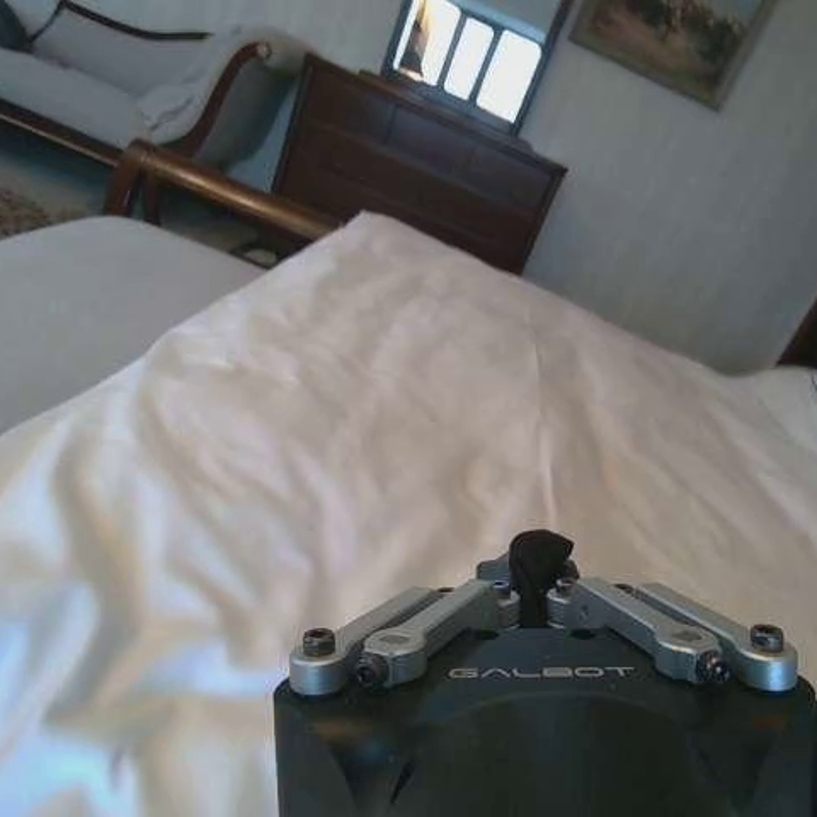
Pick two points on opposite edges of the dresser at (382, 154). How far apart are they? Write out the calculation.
Physical span ≈ 113.2 cm
Edges: (289, 126), (548, 206)
Apparent span = √((548 − 289)² + (206 − 126)²) = 271 px
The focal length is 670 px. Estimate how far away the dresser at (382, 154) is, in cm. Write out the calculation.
Distance from the camera = focal length × physical span ÷ apparent span = 670 × 113.2 ÷ 271 = 279.9 cm
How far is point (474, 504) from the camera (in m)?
0.588
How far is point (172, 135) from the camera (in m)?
2.541
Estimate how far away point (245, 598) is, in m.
0.395
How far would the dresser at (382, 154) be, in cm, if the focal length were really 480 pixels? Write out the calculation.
Distance from the camera = focal length × physical span ÷ apparent span = 480 × 113.2 ÷ 271 = 200.5 cm
